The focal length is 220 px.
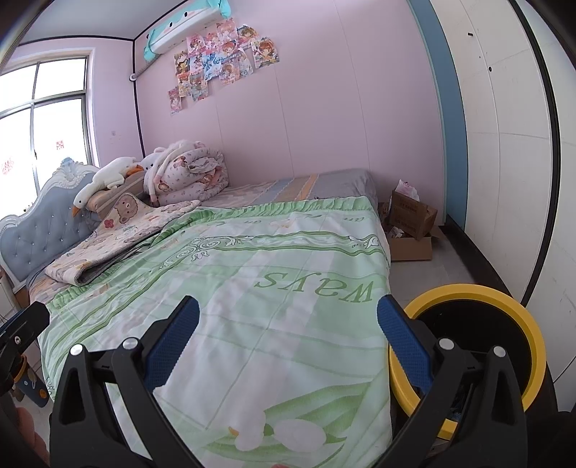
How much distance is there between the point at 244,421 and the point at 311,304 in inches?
8.45

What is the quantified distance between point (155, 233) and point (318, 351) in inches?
36.99

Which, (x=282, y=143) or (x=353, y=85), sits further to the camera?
(x=282, y=143)

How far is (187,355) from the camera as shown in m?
0.262

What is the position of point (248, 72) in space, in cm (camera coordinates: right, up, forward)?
(-33.7, 133.4, 144.7)

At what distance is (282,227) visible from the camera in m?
0.704

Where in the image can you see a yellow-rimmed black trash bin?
[497,313]

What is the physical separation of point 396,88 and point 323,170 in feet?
2.876

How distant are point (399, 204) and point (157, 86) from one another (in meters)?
2.630

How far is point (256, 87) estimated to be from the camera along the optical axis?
1.499 metres

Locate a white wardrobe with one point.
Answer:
(511, 144)

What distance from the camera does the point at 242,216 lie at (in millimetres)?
922

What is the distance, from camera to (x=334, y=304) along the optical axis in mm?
342

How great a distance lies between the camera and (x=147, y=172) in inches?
60.77

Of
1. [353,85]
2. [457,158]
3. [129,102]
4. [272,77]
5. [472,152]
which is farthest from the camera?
[129,102]

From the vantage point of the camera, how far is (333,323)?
30.1 cm

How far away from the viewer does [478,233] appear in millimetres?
895

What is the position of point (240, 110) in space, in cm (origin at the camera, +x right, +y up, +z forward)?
(-41.3, 103.4, 162.2)

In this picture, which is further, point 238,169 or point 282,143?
point 238,169
